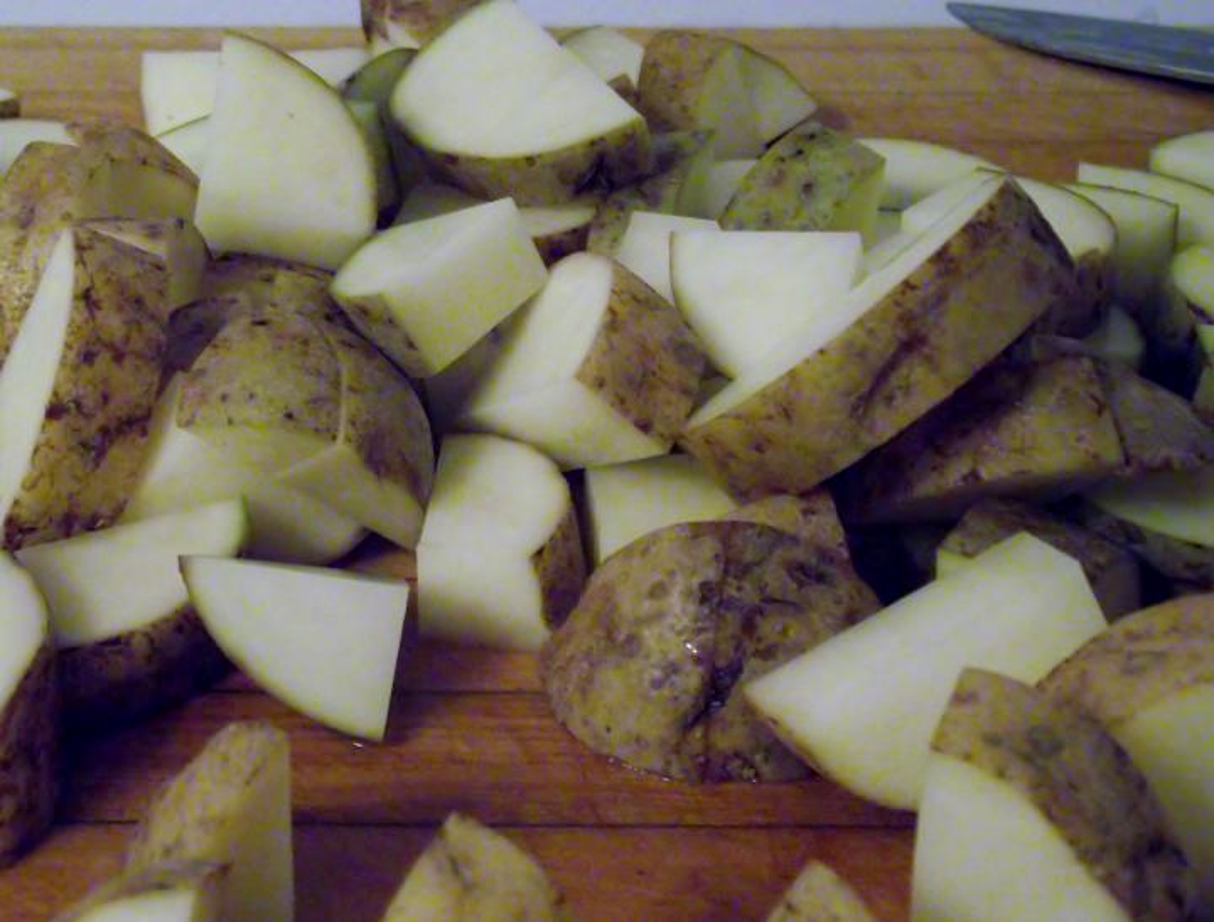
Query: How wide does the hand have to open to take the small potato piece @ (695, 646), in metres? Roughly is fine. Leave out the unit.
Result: 0.04
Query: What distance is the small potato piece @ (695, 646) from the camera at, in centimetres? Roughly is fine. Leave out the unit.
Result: 26
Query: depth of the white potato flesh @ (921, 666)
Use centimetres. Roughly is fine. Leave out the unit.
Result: 25
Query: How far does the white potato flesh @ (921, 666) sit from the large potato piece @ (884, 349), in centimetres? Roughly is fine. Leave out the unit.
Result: 4
